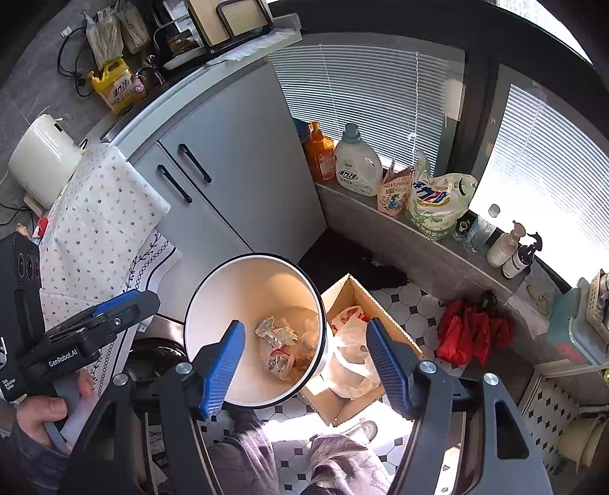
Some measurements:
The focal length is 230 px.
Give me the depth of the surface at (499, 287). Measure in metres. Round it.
0.53 metres
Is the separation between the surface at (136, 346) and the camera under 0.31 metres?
No
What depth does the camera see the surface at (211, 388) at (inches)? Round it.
3 inches
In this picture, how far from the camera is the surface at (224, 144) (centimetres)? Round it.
47 centimetres
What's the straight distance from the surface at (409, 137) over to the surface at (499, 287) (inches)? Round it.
21 inches
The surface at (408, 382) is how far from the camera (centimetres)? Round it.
7 centimetres
